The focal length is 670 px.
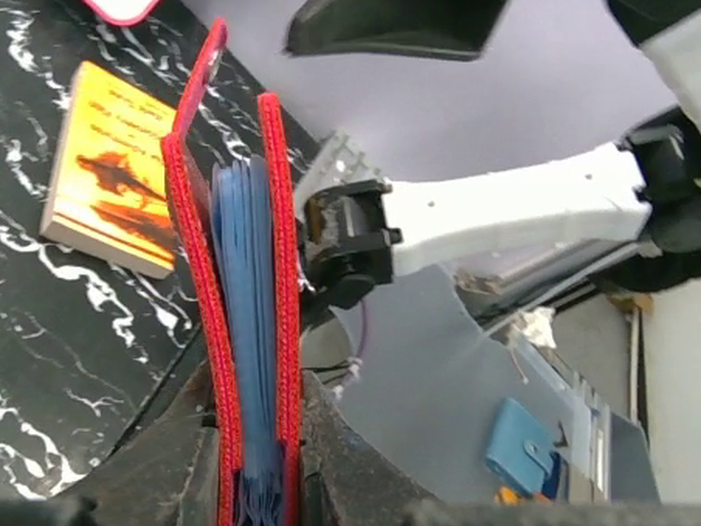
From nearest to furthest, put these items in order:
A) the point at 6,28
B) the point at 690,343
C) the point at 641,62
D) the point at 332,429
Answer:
the point at 332,429, the point at 6,28, the point at 641,62, the point at 690,343

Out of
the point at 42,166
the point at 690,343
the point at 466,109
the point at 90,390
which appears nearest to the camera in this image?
the point at 90,390

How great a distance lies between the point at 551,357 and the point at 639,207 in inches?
19.21

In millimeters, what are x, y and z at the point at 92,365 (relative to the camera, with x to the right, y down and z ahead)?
(-188, 74, 467)

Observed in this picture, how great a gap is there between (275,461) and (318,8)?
13.6cm

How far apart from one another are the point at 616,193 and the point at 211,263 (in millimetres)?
479

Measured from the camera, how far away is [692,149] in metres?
0.523

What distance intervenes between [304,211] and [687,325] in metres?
3.230

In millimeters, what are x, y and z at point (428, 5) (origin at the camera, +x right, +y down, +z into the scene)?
(25, -83, 223)

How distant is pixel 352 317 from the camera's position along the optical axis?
0.707 meters

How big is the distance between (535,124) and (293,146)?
0.270 meters

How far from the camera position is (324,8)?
0.193 metres

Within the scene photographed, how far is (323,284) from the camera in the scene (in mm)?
556

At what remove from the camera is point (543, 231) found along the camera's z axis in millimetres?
546

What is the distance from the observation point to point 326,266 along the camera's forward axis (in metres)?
0.535

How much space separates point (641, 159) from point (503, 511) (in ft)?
1.807

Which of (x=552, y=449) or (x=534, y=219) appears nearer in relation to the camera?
(x=534, y=219)

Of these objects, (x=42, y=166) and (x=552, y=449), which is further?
(x=552, y=449)

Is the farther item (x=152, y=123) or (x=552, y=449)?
(x=552, y=449)

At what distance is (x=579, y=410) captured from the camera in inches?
38.20

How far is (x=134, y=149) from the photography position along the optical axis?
1.850 feet

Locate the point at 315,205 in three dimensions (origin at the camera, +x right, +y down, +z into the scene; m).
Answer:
(-0.030, -0.047, 0.556)

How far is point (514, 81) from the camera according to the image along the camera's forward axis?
2.473 ft
